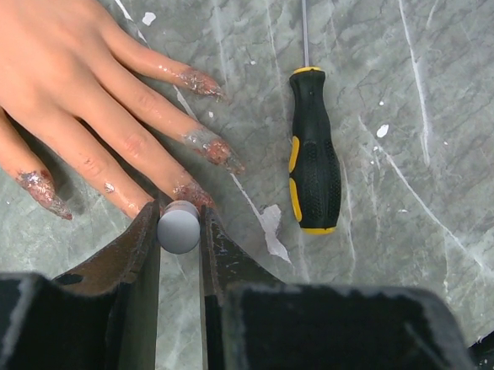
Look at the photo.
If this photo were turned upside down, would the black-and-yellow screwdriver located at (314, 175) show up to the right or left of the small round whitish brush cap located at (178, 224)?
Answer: left
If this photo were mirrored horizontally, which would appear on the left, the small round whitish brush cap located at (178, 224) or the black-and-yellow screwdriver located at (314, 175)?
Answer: the black-and-yellow screwdriver
